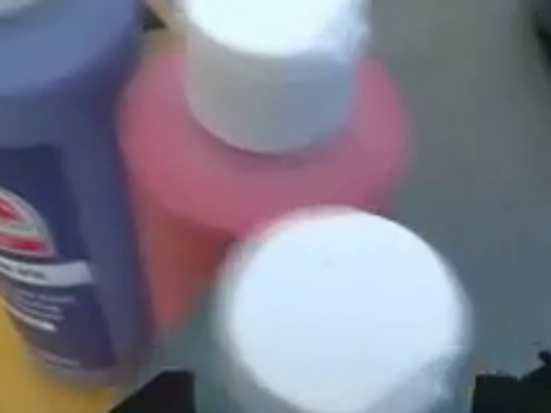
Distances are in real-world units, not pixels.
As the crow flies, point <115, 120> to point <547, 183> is one thousand three hundred sixteen millimetres.
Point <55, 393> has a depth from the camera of two hundred fifty-seven millimetres.
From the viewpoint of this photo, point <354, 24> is one hundred twenty-five millimetres away.
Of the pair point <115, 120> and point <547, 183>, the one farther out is point <547, 183>.
